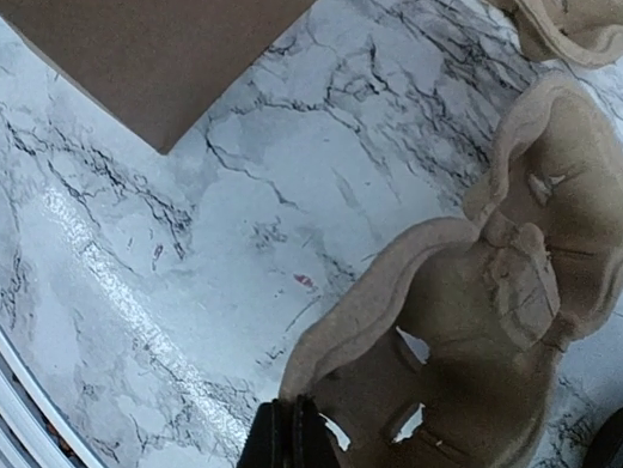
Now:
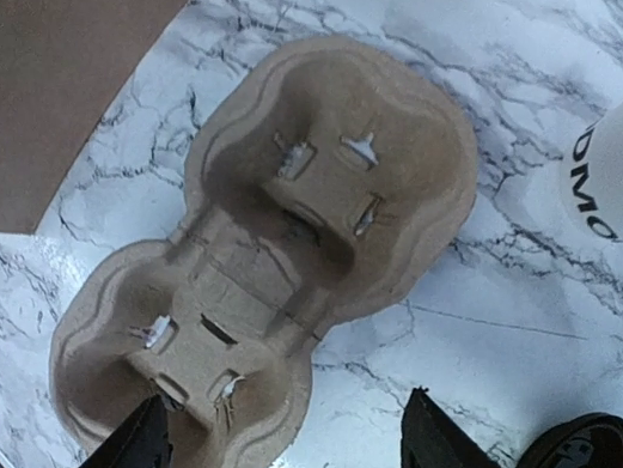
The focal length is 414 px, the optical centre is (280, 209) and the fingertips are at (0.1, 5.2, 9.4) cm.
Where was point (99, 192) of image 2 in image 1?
[261, 120]
